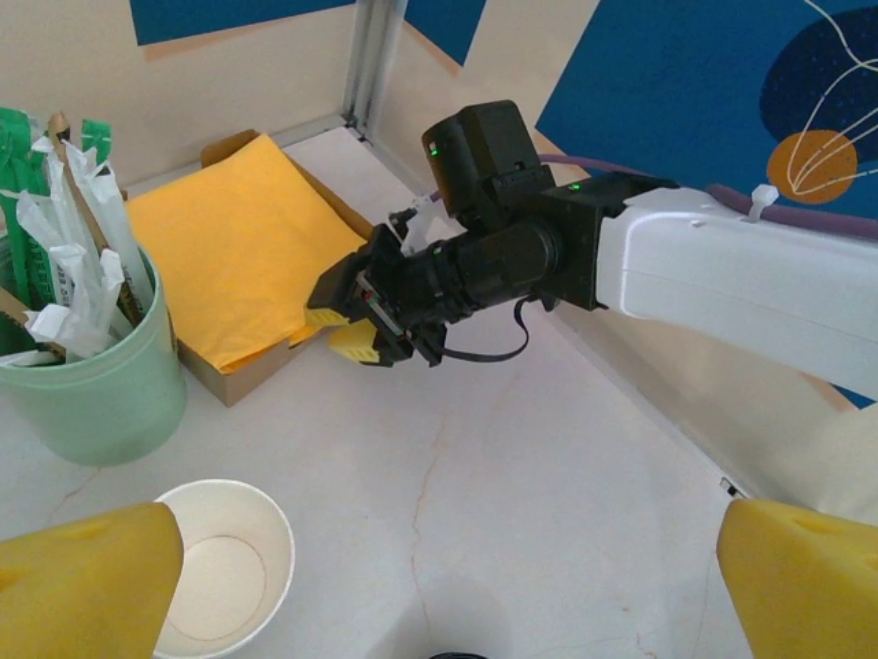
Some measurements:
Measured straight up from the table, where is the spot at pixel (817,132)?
~0.283 m
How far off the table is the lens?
~0.449 m
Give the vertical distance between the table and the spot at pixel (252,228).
~0.041 m
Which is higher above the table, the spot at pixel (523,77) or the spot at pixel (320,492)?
the spot at pixel (523,77)
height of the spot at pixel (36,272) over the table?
~0.142 m
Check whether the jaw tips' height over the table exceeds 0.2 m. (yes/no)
yes
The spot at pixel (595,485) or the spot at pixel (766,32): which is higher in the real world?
the spot at pixel (766,32)
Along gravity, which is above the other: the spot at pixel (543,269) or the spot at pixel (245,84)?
the spot at pixel (543,269)
